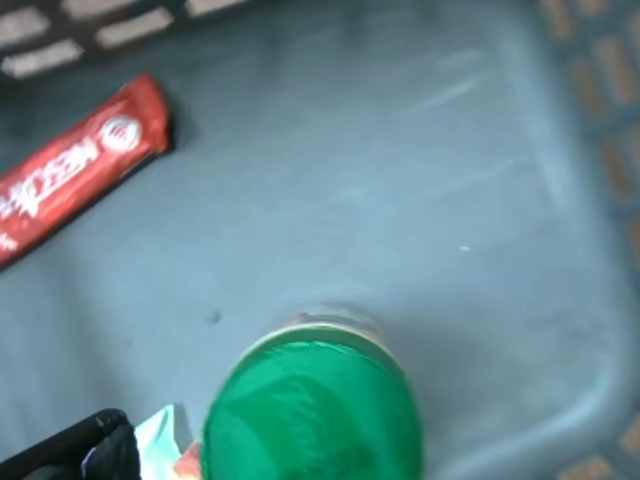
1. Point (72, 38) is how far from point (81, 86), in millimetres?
~29 mm
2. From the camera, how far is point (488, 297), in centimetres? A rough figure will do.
~24 cm
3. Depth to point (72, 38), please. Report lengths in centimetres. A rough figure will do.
~22 cm
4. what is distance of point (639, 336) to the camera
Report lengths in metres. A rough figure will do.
~0.23 m
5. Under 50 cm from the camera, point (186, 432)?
yes
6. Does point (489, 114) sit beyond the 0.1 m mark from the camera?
yes
